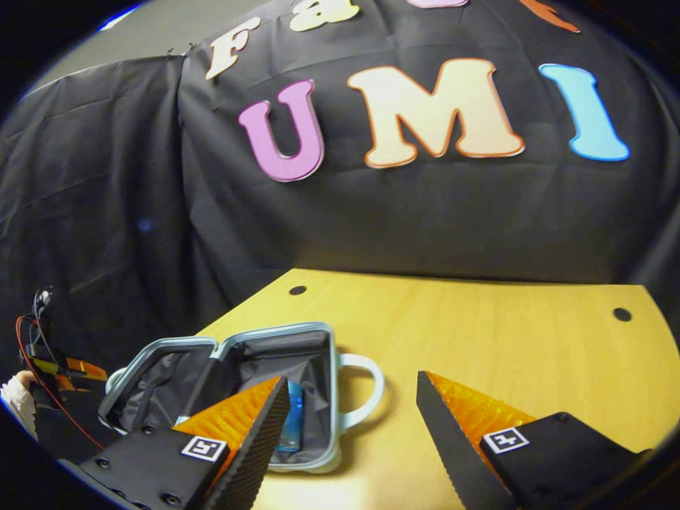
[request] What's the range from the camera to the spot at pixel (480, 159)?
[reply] That's 0.490 meters.
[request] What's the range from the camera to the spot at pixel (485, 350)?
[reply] That's 0.380 meters.
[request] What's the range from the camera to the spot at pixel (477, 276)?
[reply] That's 0.595 meters.
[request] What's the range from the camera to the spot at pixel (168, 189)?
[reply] That's 0.920 meters.
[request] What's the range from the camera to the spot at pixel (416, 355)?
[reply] That's 0.418 meters.
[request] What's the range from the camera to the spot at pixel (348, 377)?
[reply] That's 0.401 meters.
